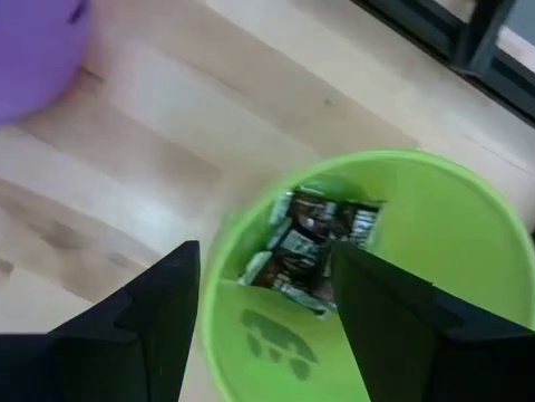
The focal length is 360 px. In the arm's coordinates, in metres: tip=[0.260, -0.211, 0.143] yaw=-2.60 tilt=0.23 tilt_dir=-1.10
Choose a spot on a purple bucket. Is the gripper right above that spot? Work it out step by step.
Purple bucket: at (2, 68)
Where the gripper would land: (252, 197)
Offset right in the image ≈ -0.100 m
Offset up in the image ≈ 0.063 m
Image right, in the arm's axes = (cos(yaw), sin(yaw)) = (cos(-2.60), sin(-2.60)) = (-0.857, -0.516)
Image up, in the arm's axes = (-sin(yaw), cos(yaw)) = (0.516, -0.857)
Move = offset right × image right + offset up × image up = -0.100 × (-0.857, -0.516) + 0.063 × (0.516, -0.857) = (0.118, -0.002) m
New position = tip + move = (0.260, -0.211) + (0.118, -0.002) = (0.378, -0.213) m
Length of the move = √(0.118² + (-0.002)²) = 0.118 m
Lined up (within 0.02 m)? 0.118 ≥ 0.02, so no
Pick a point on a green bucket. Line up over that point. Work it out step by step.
Green bucket: at (450, 235)
Where the gripper would land: (252, 197)
Offset right in the image ≈ 0.101 m
Offset up in the image ≈ -0.011 m
Image right, in the arm's axes = (cos(yaw), sin(yaw)) = (cos(-2.60), sin(-2.60)) = (-0.857, -0.516)
Image up, in the arm's axes = (-sin(yaw), cos(yaw)) = (0.516, -0.857)
Move = offset right × image right + offset up × image up = 0.101 × (-0.857, -0.516) + (-0.011) × (0.516, -0.857) = (-0.092, -0.043) m
New position = tip + move = (0.260, -0.211) + (-0.092, -0.043) = (0.168, -0.254) m
Length of the move = √((-0.092)² + (-0.043)²) = 0.102 m
Already lined up (within 0.02 m)? 0.102 ≥ 0.02, so no
